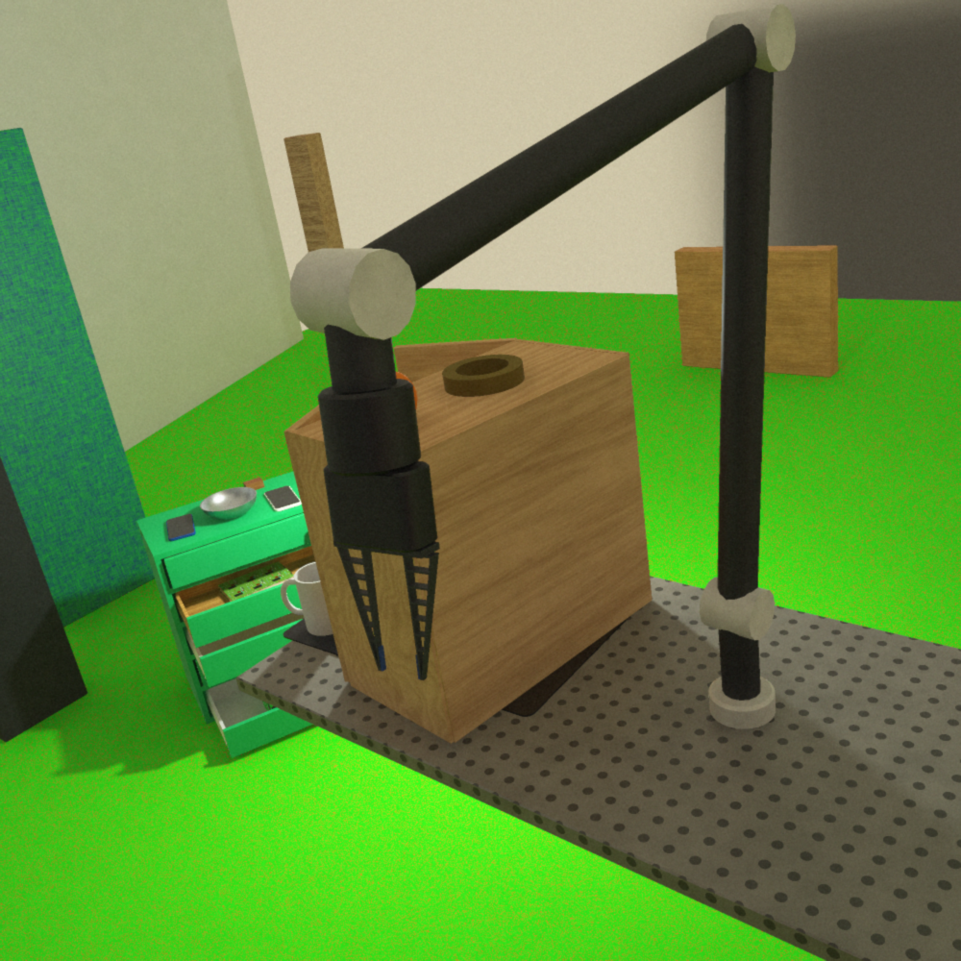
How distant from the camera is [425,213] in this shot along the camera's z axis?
0.748 metres

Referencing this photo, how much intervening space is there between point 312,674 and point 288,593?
3.279 feet

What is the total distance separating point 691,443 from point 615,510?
2.624 meters

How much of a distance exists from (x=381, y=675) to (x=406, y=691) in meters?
0.055

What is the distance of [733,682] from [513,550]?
33.0 centimetres

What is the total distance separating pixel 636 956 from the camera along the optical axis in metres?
1.783

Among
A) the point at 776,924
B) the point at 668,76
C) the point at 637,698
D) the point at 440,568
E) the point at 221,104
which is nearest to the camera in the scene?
the point at 668,76

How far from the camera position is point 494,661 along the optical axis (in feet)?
4.336

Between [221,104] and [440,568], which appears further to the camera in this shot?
[221,104]

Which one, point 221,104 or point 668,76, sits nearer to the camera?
point 668,76

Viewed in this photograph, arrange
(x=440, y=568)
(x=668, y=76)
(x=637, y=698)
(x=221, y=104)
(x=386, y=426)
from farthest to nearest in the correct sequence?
(x=221, y=104) → (x=637, y=698) → (x=440, y=568) → (x=668, y=76) → (x=386, y=426)

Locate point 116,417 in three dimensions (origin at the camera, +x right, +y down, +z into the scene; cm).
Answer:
(-185.8, -32.2, 495.3)

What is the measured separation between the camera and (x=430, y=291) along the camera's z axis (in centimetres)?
756.3

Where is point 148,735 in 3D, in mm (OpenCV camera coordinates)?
(-910, 699, 2657)

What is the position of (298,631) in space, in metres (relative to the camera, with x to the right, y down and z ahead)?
(-0.306, 0.254, 1.630)

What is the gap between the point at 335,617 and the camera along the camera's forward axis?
1.408 metres

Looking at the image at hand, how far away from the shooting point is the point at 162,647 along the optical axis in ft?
10.141

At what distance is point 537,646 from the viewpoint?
1379 mm

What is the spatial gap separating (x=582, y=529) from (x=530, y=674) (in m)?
0.220

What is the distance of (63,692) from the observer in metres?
2.838

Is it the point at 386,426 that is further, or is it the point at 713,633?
the point at 713,633

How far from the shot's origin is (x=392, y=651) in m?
1.320

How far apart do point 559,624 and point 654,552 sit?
1833 millimetres
